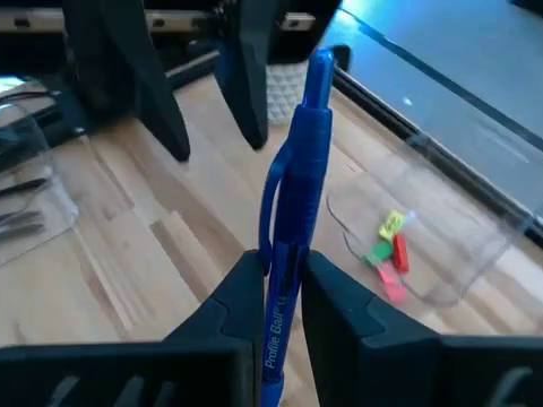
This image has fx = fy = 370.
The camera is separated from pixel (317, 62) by 9 centimeters.
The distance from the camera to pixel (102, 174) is 55 centimeters.
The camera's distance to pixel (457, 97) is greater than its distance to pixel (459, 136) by 156 centimeters.
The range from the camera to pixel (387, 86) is 222 centimeters.
